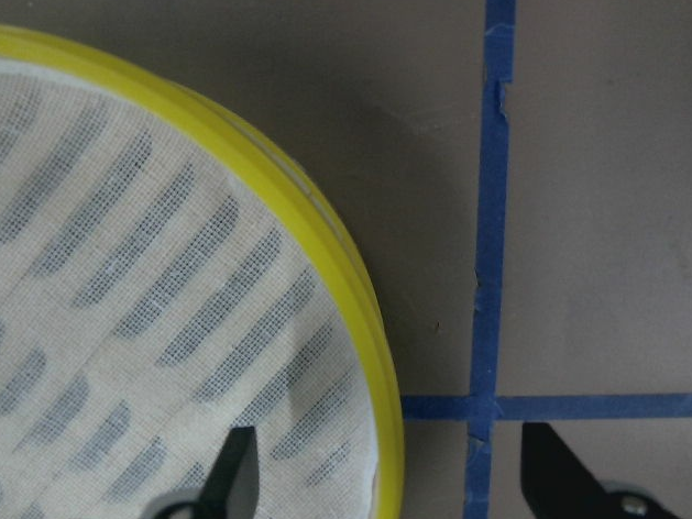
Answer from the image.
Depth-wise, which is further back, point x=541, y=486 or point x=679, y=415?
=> Point x=679, y=415.
